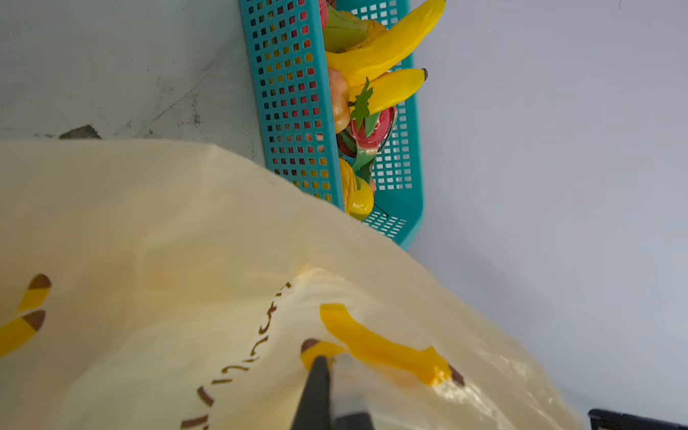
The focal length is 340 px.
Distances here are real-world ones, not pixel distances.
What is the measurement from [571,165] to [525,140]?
89 millimetres

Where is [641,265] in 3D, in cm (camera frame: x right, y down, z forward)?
(52.8, 8.0, 64.1)

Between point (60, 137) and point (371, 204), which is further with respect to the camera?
point (371, 204)

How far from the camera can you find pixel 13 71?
0.600 ft

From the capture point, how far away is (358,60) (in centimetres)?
33.0

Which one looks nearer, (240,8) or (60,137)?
(60,137)

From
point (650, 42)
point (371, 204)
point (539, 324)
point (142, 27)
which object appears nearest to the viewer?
point (142, 27)

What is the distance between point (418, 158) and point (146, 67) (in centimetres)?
37.1

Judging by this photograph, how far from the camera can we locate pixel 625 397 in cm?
71.7

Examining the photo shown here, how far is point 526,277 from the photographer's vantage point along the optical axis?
29.13 inches

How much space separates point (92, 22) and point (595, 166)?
2.449 feet

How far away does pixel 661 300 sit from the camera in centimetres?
64.2

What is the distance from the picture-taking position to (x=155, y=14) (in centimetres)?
25.2

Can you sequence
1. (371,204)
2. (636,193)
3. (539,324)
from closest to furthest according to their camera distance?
(371,204) → (636,193) → (539,324)

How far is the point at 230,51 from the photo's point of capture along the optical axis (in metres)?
0.317

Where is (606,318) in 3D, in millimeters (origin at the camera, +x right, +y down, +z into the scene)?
(499, 179, 692)

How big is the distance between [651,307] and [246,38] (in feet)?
2.592

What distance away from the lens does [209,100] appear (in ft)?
0.985

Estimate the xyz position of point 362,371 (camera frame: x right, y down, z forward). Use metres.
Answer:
(0.005, 0.045, 0.113)

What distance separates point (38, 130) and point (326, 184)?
20.2 centimetres

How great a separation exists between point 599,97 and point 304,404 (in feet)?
2.387

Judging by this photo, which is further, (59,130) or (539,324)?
(539,324)

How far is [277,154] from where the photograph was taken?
1.134 feet
